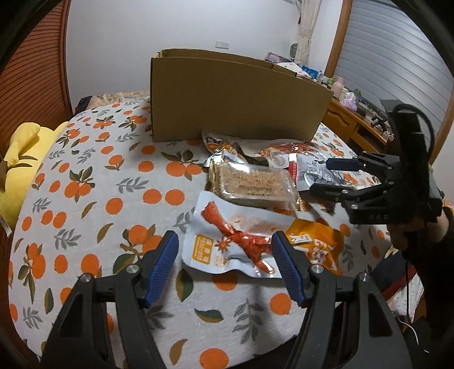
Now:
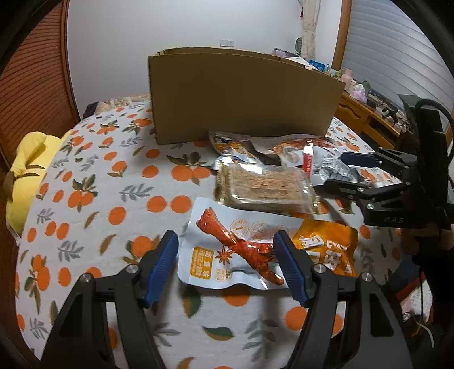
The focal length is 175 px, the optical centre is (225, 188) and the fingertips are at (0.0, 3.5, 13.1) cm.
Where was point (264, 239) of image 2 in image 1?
[259, 233]
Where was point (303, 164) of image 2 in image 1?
[288, 168]
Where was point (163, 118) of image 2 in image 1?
[160, 117]
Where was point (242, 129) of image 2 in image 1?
[233, 132]
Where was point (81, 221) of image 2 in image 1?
[78, 211]
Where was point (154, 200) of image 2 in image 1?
[149, 193]
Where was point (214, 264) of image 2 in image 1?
[213, 251]
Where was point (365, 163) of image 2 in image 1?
[349, 167]
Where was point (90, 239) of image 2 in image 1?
[88, 228]
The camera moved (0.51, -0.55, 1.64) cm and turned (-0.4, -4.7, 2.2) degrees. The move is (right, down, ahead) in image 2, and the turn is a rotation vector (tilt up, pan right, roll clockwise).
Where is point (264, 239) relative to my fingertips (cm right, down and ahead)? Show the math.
Same point in image 1: (259, 233)
Lens distortion: too large to triangulate
Estimated depth: about 13.3 cm
Right of the camera: about 3.1 cm
Down from the camera: about 4.0 cm
From the fingertips = (right, down, depth) - fingertips = (3.1, 4.0, 13.3) - (0.0, 3.5, 13.1) = (3.1, 0.5, 0.2) cm
Between the fingers? maybe
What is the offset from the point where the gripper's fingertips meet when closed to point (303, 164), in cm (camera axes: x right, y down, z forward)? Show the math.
Same point in image 1: (288, 168)
Lens distortion: small
Without the rotation = (288, 168) rotated by (0.4, 4.7, -2.2) degrees = (304, 163)
Parallax in x = 304 - 303 = 1 px, too small to triangulate
Estimated depth: about 21.0 cm
Right of the camera: about 10.0 cm
Down from the camera: about -3.1 cm
From the fingertips = (right, down, depth) - fingertips = (10.0, -3.1, 21.0) - (0.0, 3.5, 13.1) = (10.0, -6.6, 7.9) cm
Between the fingers? no
